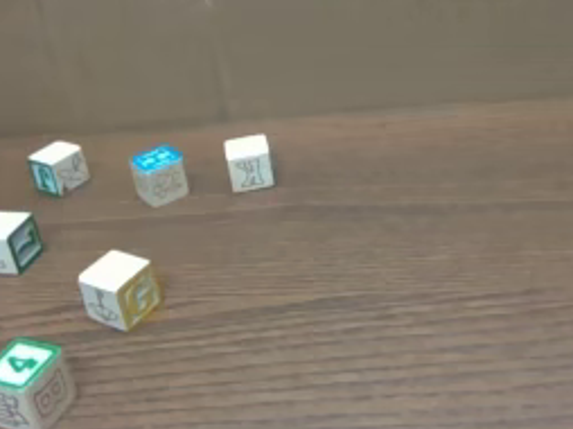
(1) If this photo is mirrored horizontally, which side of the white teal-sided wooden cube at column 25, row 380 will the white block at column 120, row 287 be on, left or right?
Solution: left
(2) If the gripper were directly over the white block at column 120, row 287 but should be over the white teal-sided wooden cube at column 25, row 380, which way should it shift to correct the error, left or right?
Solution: left
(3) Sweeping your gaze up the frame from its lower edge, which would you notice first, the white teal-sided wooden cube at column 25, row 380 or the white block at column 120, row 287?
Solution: the white teal-sided wooden cube
